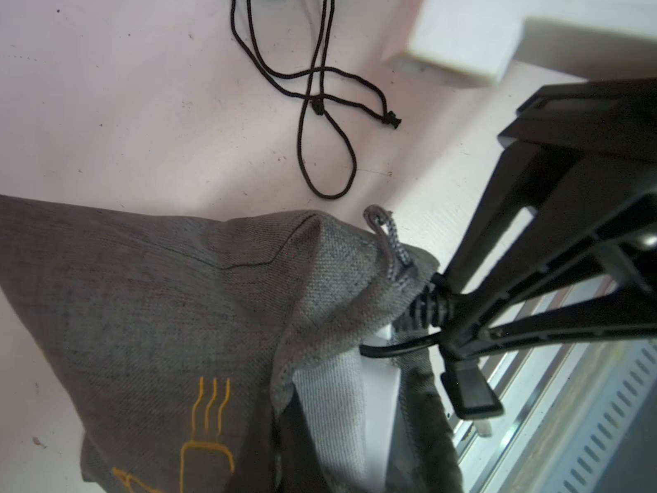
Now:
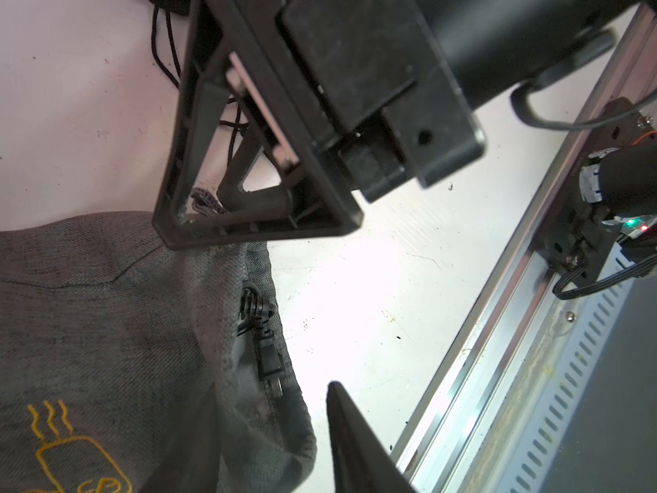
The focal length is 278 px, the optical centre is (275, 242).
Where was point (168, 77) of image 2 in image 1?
[245, 52]
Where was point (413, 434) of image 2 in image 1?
hidden
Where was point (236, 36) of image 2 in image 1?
moved
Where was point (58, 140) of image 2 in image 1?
[149, 110]
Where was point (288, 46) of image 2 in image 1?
moved
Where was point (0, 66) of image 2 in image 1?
[101, 43]
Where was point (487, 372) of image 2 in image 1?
[550, 351]
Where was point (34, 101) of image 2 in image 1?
[128, 74]
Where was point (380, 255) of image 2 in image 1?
[443, 228]
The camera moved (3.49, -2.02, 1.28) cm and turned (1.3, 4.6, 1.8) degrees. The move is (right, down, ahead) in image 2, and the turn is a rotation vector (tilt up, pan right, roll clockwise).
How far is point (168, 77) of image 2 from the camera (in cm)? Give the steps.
In image 1: (245, 52)
Lens distortion: small, but non-square pixels can throw off triangulation
Depth by eye ≈ 21.2 cm
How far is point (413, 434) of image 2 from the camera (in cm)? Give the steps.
In image 1: hidden, so can't triangulate
Depth by eye ≈ 22.6 cm
